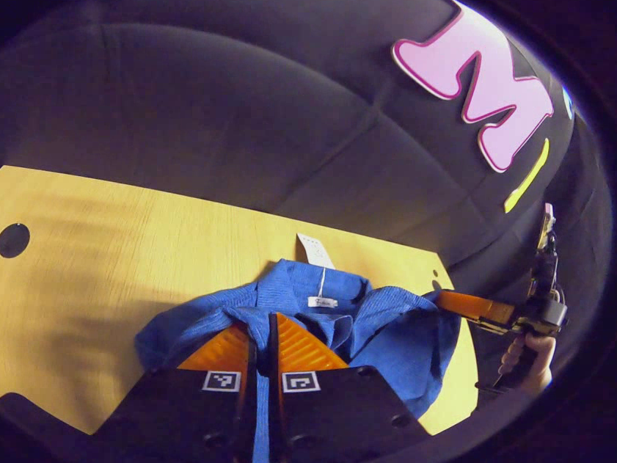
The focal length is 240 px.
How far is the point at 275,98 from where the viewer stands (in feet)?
0.675

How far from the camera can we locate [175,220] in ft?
0.957

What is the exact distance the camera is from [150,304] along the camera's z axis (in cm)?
19.8

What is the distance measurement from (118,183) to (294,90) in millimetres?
299

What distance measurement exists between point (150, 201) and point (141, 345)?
23.6cm

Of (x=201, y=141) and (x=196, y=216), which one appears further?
(x=196, y=216)

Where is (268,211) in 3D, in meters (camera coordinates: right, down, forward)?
(-0.069, -0.040, 0.405)

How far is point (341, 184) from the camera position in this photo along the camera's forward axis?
35.6cm

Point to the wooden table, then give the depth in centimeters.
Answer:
(86, 274), 16.7 centimeters

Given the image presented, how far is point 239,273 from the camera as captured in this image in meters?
0.294

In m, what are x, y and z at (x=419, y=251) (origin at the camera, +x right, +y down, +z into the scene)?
(0.335, 0.064, 0.648)

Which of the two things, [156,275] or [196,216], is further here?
[196,216]

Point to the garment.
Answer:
(380,325)

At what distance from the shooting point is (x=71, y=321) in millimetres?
126

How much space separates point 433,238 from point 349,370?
616mm

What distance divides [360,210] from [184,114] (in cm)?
34.2

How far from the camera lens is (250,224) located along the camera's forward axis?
36.9 cm

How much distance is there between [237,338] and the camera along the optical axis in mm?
104

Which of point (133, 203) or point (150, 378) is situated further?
point (133, 203)
